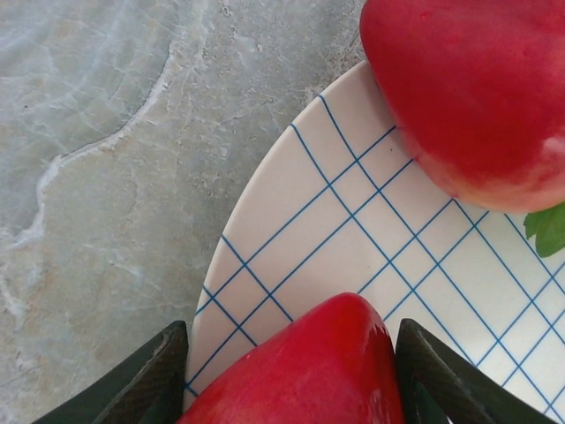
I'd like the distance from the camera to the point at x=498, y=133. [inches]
2.9 inches
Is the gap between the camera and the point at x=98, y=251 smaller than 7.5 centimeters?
no
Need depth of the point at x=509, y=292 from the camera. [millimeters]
120 millimeters
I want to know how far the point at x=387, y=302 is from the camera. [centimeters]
11.0 centimeters
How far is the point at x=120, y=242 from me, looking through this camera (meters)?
0.100 meters
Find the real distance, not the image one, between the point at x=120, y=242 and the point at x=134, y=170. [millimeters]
21 millimeters
